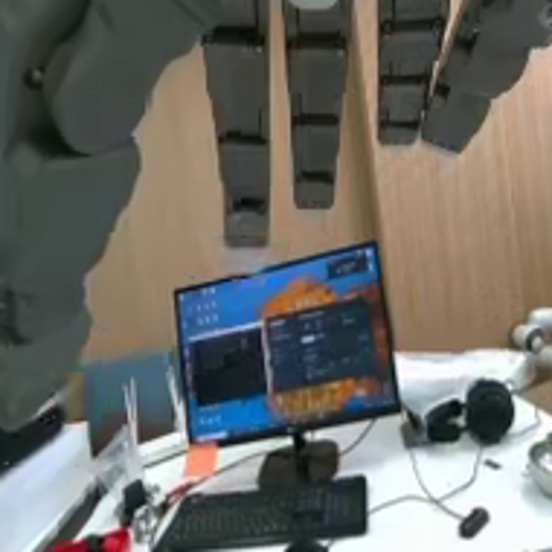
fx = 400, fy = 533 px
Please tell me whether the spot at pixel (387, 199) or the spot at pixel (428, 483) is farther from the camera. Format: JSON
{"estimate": "spot at pixel (387, 199)"}
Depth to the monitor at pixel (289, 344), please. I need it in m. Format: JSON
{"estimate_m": 1.01}
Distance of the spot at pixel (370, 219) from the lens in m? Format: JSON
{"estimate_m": 2.79}
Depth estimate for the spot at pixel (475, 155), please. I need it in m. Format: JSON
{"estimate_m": 2.57}
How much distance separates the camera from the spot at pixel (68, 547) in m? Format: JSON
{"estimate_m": 0.86}
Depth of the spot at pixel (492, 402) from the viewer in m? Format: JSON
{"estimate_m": 0.89}
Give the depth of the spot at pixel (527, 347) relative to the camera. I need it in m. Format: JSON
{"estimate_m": 2.28}
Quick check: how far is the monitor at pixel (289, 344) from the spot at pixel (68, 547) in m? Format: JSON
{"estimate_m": 0.59}
